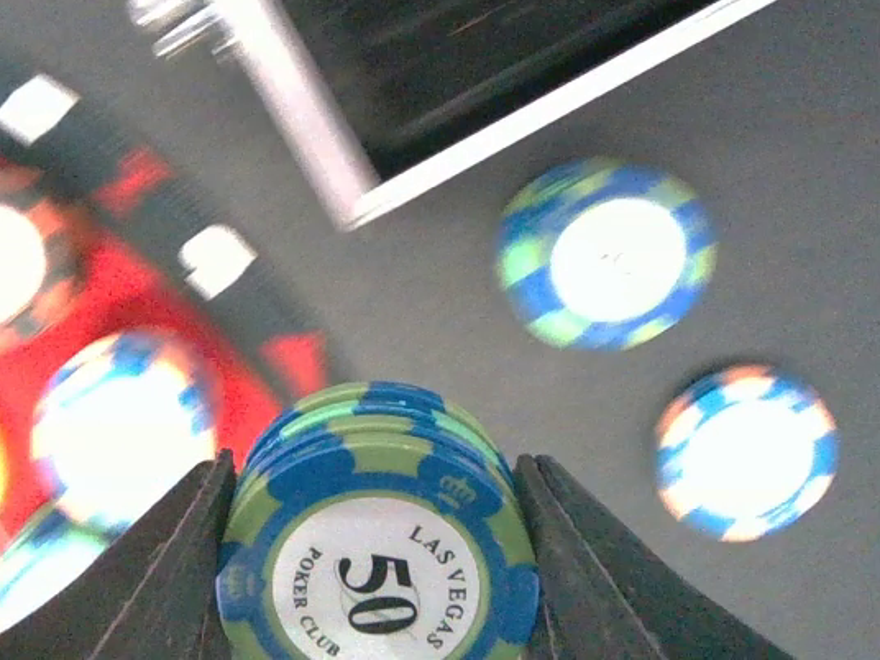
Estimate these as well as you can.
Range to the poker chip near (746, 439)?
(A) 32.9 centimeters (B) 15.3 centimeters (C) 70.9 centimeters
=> B
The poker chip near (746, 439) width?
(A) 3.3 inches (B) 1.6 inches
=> B
